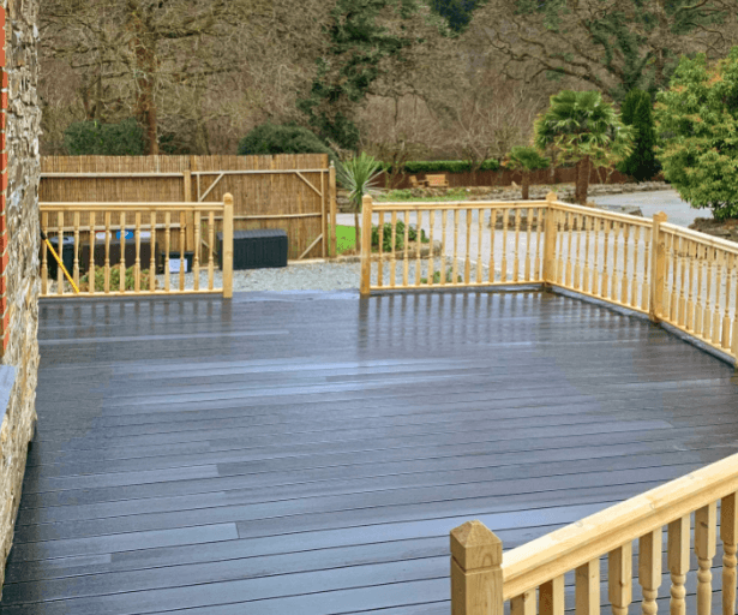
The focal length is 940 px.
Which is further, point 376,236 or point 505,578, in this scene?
point 376,236

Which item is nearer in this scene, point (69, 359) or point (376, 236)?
point (69, 359)

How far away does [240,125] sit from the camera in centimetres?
2005

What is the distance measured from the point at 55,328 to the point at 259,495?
3244 mm

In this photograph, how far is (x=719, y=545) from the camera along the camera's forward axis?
10.8 feet

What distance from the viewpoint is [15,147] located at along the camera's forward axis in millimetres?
3518

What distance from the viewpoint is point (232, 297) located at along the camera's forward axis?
7.61m

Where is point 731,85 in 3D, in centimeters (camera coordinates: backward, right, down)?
(-1831, 706, -431)

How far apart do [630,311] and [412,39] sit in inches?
773

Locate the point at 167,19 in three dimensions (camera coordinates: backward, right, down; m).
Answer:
(-17.97, -3.85, -5.49)

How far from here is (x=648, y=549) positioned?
6.80 ft

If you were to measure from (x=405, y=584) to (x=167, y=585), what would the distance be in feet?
2.53

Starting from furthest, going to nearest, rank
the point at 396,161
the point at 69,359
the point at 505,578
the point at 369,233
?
the point at 396,161, the point at 369,233, the point at 69,359, the point at 505,578

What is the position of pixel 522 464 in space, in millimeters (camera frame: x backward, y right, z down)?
(-4121, 673, 687)

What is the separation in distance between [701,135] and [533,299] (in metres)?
12.9

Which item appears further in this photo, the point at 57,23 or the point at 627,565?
the point at 57,23

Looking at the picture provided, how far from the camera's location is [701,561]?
84.0 inches

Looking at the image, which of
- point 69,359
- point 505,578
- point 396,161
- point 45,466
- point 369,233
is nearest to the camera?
point 505,578

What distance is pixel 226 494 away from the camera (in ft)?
12.4

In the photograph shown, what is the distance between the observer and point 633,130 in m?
26.0

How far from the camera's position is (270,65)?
20.2 m

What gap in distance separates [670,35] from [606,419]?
29.0 m

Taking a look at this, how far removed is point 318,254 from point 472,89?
15348 mm
